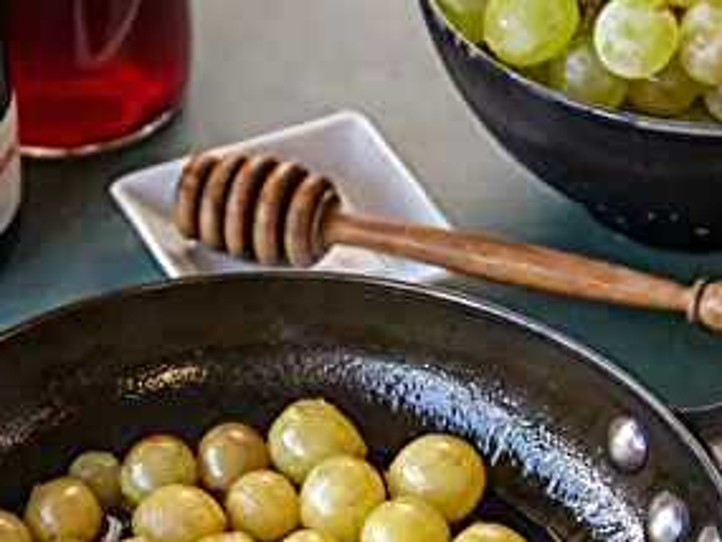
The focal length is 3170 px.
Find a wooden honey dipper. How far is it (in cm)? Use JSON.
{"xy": [317, 224], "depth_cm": 85.6}
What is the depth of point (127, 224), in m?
0.90
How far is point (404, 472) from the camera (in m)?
0.80
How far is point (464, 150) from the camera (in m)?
0.93
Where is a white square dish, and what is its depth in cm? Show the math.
Location: (315, 153)
Edge pixels: (125, 211), (421, 186)
Size in pixels = √((421 − 125)² + (211 − 186)²) = 297 px
Actual size ≈ 8.5 cm
Distance = focal length × actual size / size in pixels = 3170 × 8.5 / 297 = 90.7 cm
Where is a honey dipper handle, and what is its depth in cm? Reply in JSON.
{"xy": [551, 272], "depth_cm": 84.1}
